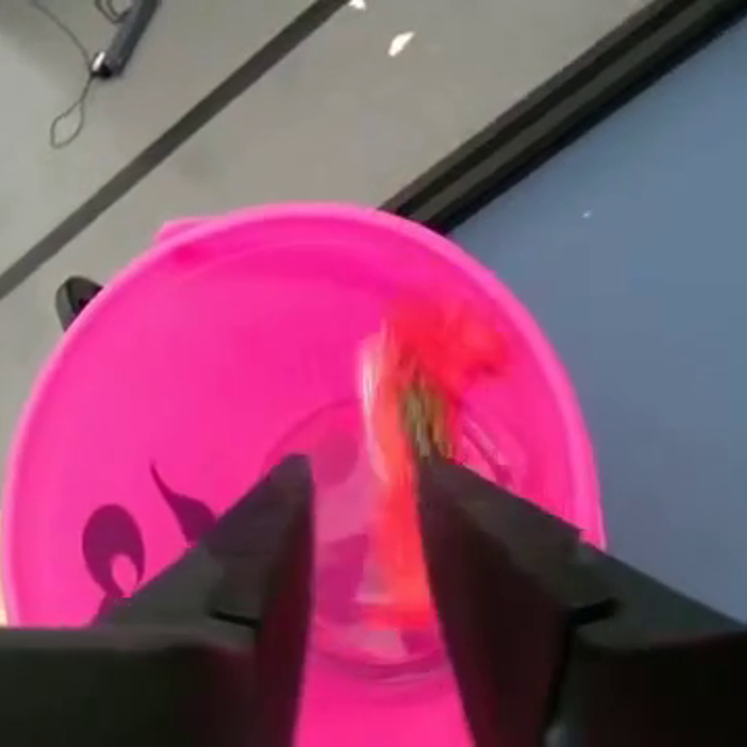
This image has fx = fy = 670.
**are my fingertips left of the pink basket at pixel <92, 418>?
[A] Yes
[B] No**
B

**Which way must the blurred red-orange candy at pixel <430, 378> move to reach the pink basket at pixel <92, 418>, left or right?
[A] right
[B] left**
B

